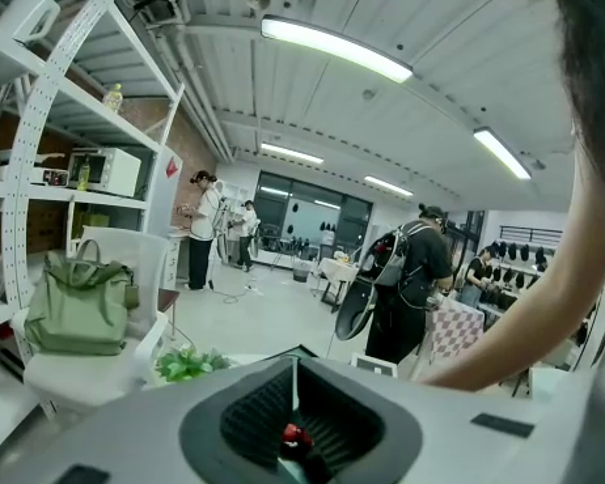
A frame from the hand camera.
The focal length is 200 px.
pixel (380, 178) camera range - 161.0 inches
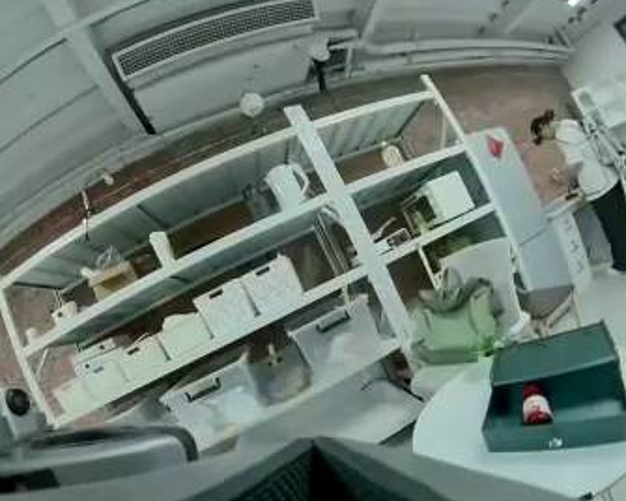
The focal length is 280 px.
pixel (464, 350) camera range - 42.4 inches
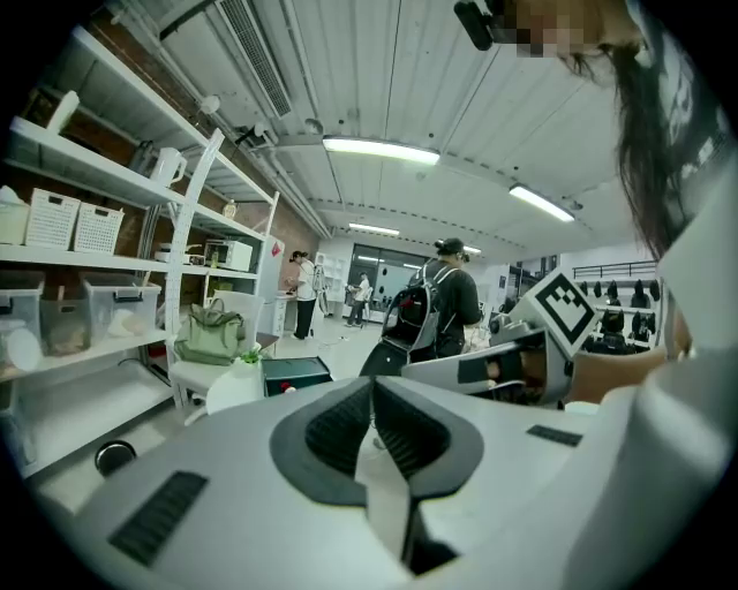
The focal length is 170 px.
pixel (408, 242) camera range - 182.6 inches
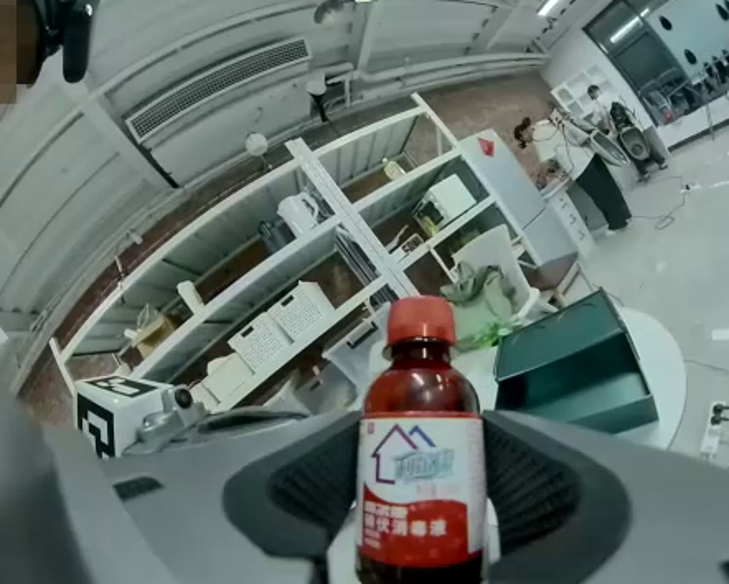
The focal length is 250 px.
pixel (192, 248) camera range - 54.3 inches
